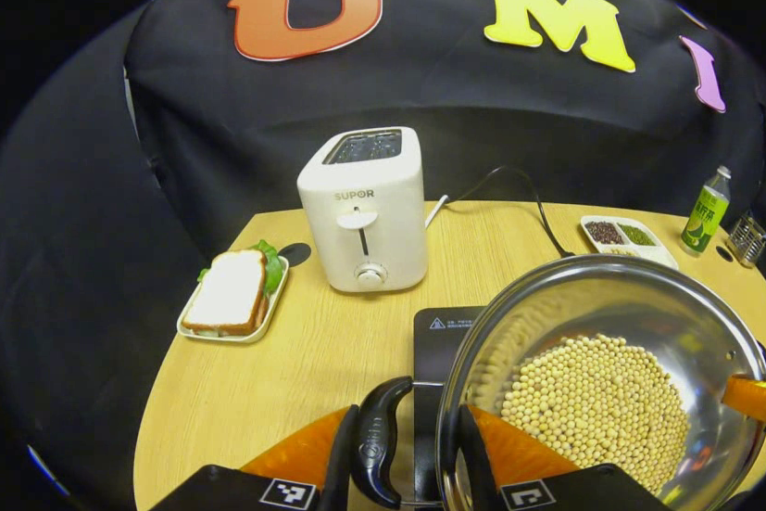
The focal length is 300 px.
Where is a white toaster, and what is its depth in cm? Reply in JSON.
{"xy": [360, 188], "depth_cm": 24.3}
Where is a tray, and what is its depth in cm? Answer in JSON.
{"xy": [261, 329], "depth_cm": 29.2}
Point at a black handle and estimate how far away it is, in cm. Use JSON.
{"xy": [372, 454], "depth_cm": 11.0}
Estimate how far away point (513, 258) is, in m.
0.40
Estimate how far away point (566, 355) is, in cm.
20.8
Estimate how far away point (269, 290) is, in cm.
33.0
